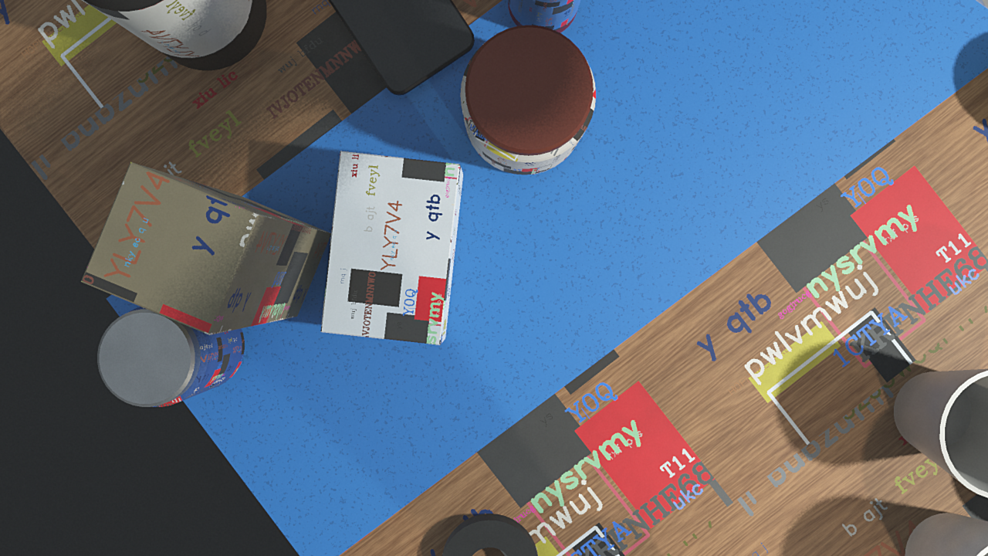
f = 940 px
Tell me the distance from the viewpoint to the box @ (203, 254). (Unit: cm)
47.5cm
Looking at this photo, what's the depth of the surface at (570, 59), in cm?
58.7cm
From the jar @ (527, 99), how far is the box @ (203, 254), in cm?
22.5cm
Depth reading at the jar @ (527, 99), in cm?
58.7cm
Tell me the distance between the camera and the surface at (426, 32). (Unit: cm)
68.0cm
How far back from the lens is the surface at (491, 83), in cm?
58.7cm
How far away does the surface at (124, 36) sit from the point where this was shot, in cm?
68.9cm
